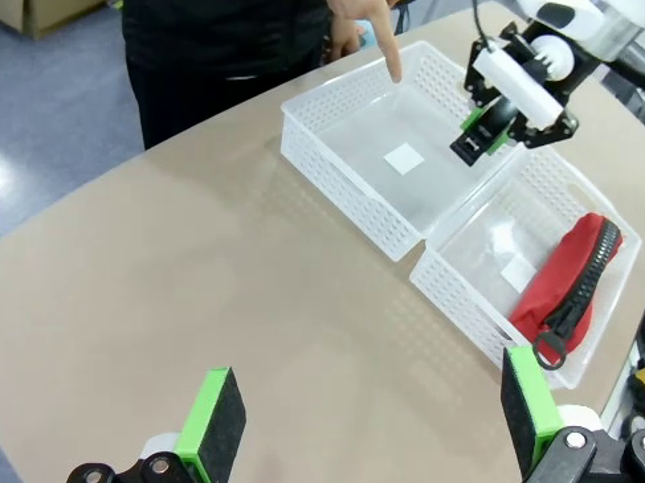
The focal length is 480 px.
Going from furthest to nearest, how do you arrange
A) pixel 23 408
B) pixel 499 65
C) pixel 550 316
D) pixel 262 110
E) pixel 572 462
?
pixel 262 110 → pixel 550 316 → pixel 23 408 → pixel 499 65 → pixel 572 462

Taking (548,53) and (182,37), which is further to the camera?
(182,37)

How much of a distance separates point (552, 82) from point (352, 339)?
1.009ft

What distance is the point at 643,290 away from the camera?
62.0 cm

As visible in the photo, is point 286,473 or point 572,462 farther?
point 286,473

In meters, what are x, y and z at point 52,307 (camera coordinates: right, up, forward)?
(-0.258, -0.064, 0.407)

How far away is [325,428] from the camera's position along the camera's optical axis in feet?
1.372

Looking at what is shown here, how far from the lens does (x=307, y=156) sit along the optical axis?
529 millimetres

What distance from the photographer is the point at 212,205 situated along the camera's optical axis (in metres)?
0.510

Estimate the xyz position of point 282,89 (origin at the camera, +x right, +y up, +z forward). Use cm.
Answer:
(-5.4, 20.6, 62.9)

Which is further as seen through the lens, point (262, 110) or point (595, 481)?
point (262, 110)

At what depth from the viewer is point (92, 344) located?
0.401m

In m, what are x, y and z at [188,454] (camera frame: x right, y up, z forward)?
(-0.031, -0.049, 0.100)

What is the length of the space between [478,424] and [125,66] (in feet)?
6.284

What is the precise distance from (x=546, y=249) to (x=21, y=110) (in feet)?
6.182

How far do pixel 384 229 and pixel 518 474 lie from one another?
0.301 meters

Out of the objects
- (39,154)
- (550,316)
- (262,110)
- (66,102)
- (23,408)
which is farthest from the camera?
(66,102)

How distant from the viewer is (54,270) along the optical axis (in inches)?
16.76

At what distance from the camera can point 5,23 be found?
1.767 m

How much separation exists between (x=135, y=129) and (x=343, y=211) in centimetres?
139.2

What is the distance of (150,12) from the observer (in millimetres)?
575

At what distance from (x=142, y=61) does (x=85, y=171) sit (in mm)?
1029

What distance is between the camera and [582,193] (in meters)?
0.675
